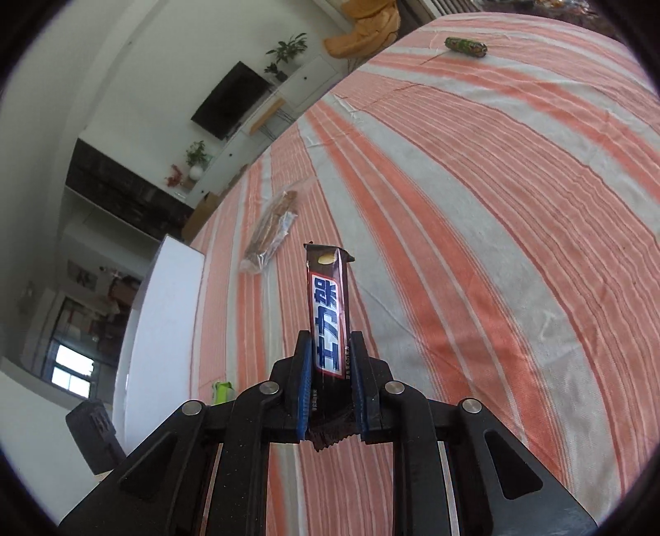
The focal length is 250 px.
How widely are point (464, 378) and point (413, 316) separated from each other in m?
0.050

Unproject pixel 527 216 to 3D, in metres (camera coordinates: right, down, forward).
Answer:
(0.120, -0.034, 0.115)

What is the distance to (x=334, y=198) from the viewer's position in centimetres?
25.7

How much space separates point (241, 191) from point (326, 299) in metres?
0.481

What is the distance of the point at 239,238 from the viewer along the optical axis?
39.9 centimetres

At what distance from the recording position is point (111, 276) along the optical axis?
3.340 meters

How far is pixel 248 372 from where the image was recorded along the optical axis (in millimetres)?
233

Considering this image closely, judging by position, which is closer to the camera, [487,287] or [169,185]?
[487,287]

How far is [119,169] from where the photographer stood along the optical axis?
7.246ft

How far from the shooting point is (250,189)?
484 millimetres

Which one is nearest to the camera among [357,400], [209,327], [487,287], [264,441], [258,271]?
[264,441]

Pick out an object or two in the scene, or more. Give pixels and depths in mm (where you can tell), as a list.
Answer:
- dark brown chocolate bar (328,297): 123 mm
- small green tube-shaped snack (466,46)
- green packet (222,391): 239 mm
- tall white board (161,330): 344 mm

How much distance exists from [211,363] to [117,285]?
4358 mm

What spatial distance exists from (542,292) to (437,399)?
0.261 ft

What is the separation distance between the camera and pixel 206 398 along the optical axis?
27.2cm

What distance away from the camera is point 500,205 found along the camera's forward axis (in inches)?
5.13

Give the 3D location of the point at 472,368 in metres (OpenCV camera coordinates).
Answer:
(0.075, 0.049, 0.108)

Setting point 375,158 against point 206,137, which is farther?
point 206,137
